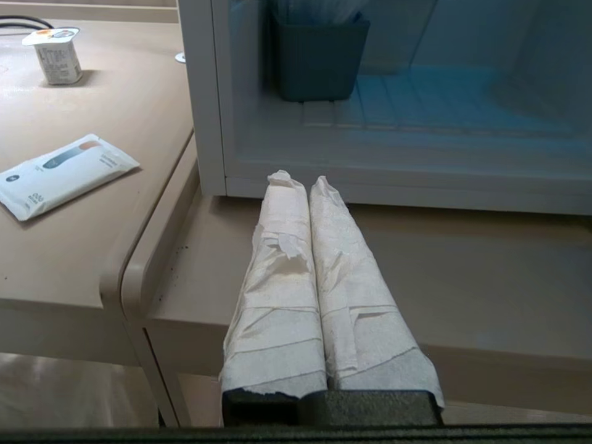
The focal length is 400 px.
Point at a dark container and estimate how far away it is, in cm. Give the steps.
Pixel: (317, 50)
Opposite edges: (273, 57), (360, 57)
Apparent size = 360 - 273 = 87 px
Physical size ≈ 8.4 cm
Depth = focal length · physical size / apparent size = 400 · 8.4 / 87 = 38.6 cm
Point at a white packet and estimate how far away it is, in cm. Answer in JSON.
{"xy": [60, 174], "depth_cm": 39.4}
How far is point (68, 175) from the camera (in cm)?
39.2
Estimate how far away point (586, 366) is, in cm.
26.8
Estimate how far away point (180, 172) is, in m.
0.36
